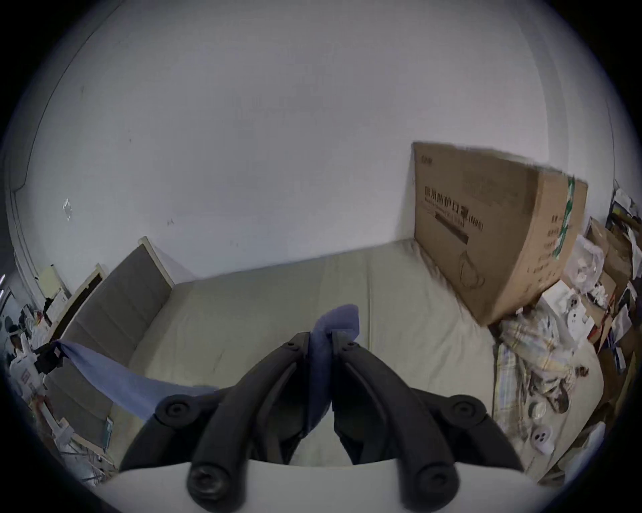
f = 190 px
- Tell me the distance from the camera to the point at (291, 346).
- 3.6 inches
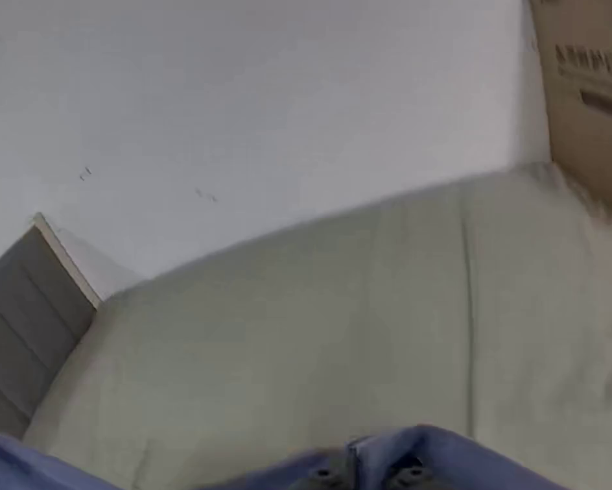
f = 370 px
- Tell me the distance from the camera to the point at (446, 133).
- 33.6 inches
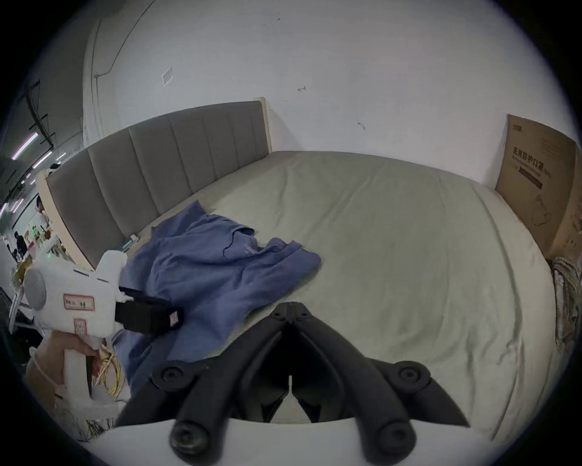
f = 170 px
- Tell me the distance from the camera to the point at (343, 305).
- 8.4 inches
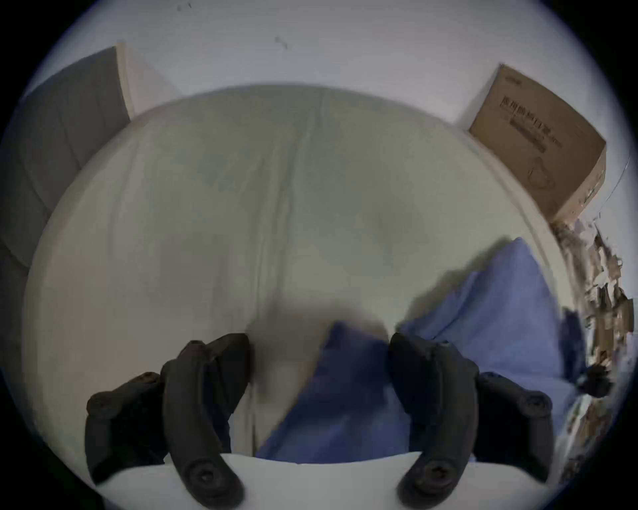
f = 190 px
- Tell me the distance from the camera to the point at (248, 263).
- 4.7 inches
